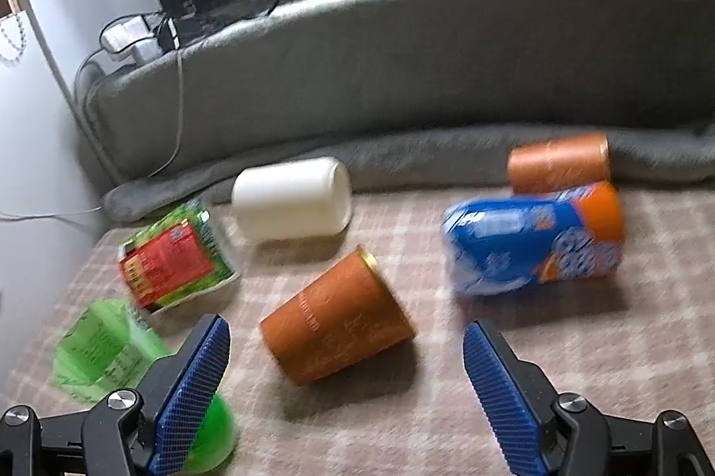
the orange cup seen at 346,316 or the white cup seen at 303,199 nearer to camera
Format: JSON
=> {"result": "orange cup"}
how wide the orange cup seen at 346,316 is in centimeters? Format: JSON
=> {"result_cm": 6}
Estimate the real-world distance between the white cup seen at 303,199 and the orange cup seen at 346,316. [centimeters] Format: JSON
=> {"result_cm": 14}
